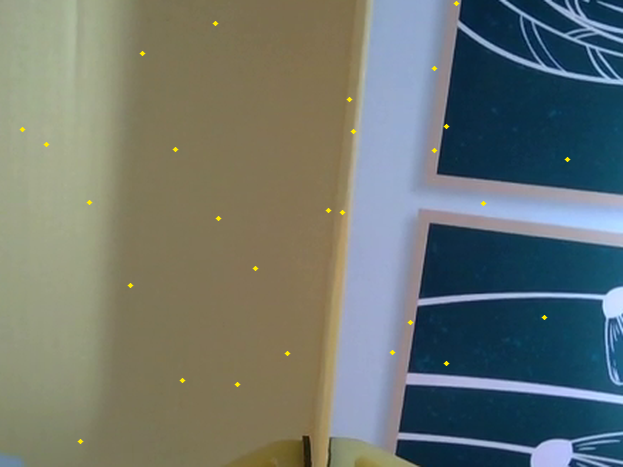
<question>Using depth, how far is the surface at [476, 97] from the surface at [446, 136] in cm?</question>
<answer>4.2 cm</answer>
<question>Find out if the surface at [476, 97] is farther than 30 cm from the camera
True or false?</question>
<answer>True</answer>
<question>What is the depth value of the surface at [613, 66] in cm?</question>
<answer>47.4 cm</answer>
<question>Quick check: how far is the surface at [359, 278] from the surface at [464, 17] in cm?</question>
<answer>24.6 cm</answer>
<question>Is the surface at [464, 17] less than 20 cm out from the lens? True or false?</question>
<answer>False</answer>
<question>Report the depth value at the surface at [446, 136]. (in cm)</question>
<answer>50.2 cm</answer>
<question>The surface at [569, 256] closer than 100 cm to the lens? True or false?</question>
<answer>True</answer>
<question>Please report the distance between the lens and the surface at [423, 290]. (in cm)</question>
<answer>50.6 cm</answer>
